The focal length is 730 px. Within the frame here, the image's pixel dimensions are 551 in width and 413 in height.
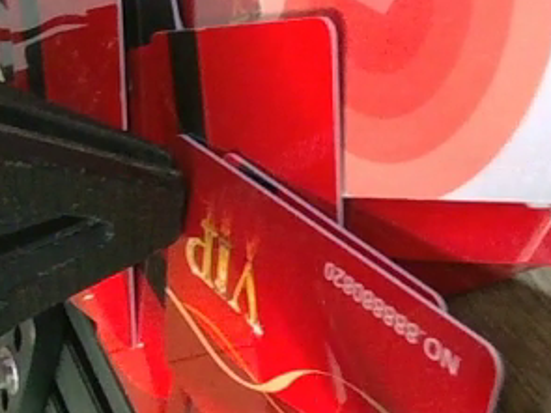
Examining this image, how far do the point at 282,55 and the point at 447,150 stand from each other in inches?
1.36

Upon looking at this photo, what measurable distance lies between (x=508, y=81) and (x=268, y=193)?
0.152ft

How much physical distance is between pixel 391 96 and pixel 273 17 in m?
0.03

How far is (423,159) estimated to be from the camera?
0.316 feet

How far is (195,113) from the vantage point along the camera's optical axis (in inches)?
5.40

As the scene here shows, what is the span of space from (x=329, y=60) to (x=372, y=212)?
0.02 meters

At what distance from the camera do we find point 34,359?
21.6 cm

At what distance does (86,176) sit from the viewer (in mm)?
124

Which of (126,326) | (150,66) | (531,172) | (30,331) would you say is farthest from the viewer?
(30,331)

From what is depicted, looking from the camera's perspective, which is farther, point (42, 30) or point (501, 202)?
point (42, 30)

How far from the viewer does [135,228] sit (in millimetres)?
137

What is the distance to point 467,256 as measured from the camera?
9.3 cm

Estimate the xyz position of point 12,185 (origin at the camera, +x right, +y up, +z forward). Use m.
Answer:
(-0.042, 0.003, 0.117)

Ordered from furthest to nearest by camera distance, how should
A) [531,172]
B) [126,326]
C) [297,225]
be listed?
[126,326] → [297,225] → [531,172]

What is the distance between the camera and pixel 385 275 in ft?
0.32

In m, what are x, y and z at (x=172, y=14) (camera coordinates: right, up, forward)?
(-0.019, 0.036, 0.140)

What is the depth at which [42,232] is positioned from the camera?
141 millimetres

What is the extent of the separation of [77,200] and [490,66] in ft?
0.24

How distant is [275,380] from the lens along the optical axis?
0.406ft

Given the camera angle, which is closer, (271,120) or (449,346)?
(449,346)

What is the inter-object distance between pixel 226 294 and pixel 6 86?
54 mm

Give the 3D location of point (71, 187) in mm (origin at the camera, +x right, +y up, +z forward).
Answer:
(-34, 3, 124)

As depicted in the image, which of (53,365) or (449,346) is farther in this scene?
(53,365)
